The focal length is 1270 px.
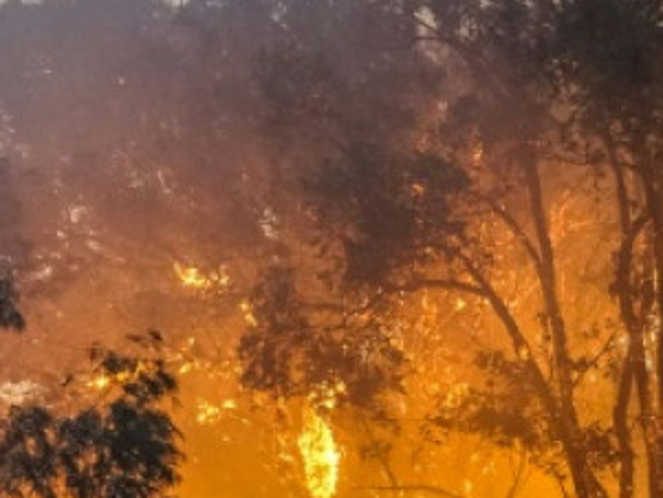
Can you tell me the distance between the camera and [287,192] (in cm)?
2483

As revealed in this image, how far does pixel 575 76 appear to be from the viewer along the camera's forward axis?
16.8 meters

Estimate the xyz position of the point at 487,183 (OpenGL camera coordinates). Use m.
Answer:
(2.70, 1.12, -21.83)

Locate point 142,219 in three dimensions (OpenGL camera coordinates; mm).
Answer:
(-4103, 634, -29369)

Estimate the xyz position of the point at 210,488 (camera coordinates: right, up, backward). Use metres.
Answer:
(-3.28, -6.65, -35.95)

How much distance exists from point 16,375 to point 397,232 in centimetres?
1538

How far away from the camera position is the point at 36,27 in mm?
34464

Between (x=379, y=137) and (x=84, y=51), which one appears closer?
(x=379, y=137)

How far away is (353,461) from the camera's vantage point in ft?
106

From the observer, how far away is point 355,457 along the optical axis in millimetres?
32134

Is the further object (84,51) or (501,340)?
(84,51)

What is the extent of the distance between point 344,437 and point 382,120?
8772 millimetres

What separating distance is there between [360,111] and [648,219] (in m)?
4.85

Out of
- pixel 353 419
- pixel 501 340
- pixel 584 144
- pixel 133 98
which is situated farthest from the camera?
pixel 133 98

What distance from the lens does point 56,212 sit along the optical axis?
31.2m

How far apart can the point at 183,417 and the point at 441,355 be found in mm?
9736

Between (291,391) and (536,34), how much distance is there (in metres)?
6.65

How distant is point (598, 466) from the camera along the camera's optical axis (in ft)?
58.7

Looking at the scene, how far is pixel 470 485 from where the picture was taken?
1223 inches

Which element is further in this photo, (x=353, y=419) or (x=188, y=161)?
(x=188, y=161)

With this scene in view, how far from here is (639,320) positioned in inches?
732

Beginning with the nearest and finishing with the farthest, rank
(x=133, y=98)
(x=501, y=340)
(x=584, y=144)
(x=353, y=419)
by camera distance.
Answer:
(x=584, y=144) < (x=353, y=419) < (x=501, y=340) < (x=133, y=98)

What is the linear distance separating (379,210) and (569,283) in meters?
8.45
